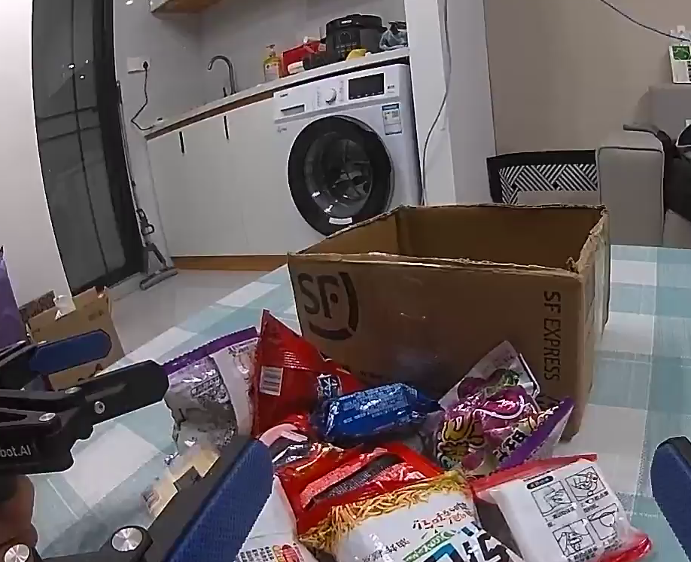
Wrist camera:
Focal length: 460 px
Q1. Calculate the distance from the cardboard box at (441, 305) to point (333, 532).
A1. 13.1 cm.

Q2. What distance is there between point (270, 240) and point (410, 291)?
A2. 202.7 cm.

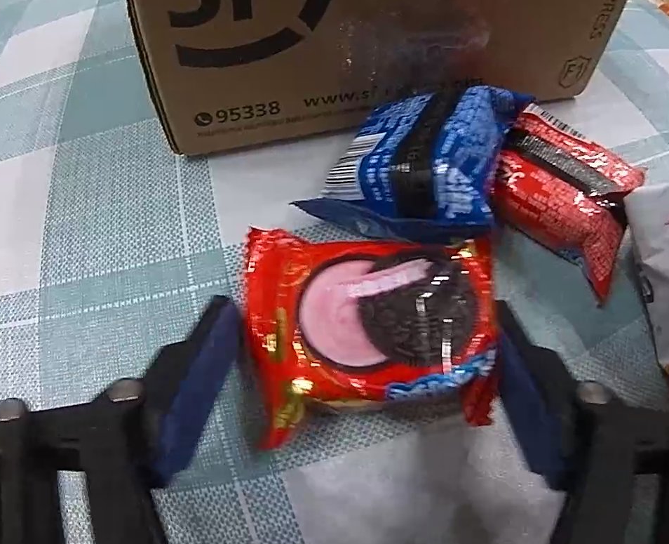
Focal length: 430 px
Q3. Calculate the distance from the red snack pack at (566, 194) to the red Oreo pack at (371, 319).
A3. 8.4 cm.

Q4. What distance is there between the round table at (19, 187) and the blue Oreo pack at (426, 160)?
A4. 17.8 cm.

